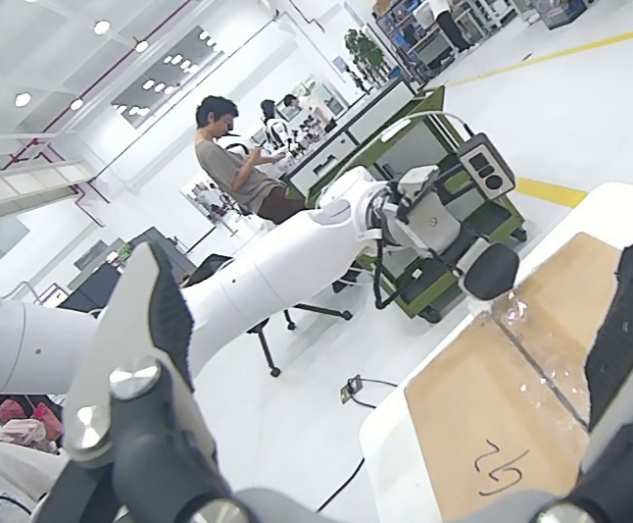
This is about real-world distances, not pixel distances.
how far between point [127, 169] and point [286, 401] 480.0 cm.
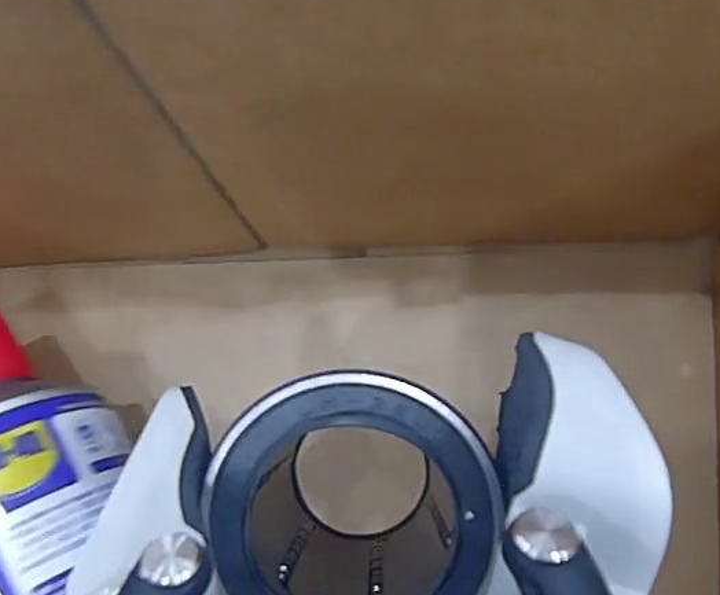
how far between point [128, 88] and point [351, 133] 4.4 cm.
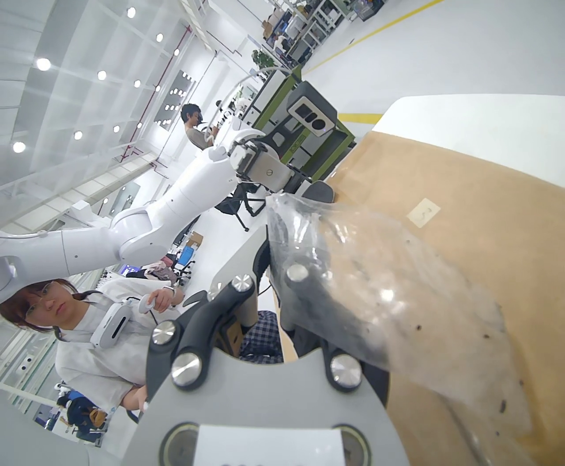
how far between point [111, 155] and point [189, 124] 458.0 cm.
